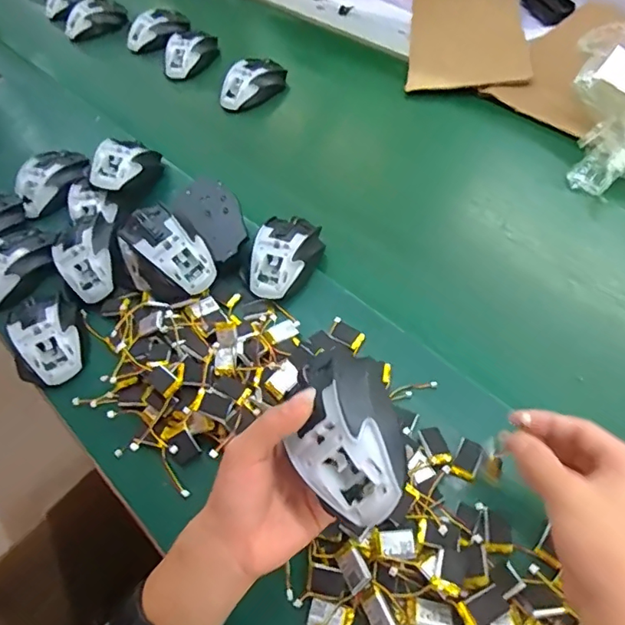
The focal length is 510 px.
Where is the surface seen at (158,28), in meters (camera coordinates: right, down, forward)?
(-0.272, -0.500, 0.918)

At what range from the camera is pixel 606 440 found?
1.037 ft

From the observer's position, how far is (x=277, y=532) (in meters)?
0.322

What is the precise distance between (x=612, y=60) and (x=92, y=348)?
0.674 m

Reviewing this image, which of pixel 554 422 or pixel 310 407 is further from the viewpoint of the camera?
pixel 554 422

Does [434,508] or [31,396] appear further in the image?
[31,396]

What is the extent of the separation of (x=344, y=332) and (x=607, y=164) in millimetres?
381

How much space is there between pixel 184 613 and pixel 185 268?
1.077 feet

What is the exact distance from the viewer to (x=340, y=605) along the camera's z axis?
14.70 inches

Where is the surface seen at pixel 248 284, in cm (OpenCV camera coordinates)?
(-7.0, -2.9, 55.9)

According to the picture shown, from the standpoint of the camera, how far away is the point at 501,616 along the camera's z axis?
0.347 meters

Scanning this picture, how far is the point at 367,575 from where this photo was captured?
0.366 meters

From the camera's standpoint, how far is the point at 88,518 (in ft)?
2.486

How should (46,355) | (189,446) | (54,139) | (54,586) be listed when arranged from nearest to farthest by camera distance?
(189,446) < (46,355) < (54,586) < (54,139)

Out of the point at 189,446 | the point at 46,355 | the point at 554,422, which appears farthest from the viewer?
the point at 46,355

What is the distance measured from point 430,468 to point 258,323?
0.226m

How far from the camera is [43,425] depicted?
5.212 feet

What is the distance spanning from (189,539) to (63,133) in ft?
2.822

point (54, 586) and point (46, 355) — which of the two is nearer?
point (46, 355)

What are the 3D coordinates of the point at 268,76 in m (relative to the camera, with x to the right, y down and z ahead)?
(-0.069, -0.363, 0.799)

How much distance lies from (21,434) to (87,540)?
99.7 cm

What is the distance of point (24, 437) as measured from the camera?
5.193 feet

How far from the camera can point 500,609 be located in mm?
348
